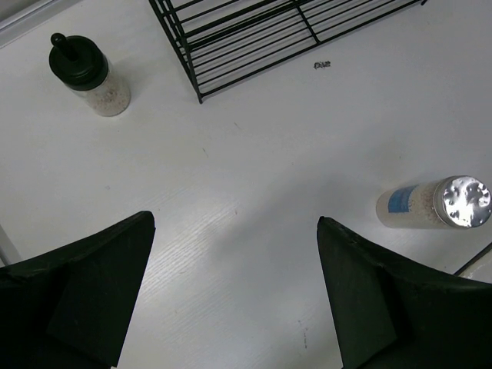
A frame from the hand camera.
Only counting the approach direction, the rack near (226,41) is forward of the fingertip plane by 0.409 m.
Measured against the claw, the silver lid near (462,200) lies right.
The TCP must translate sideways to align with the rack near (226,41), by 0.029 m left.
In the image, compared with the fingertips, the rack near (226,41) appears higher.
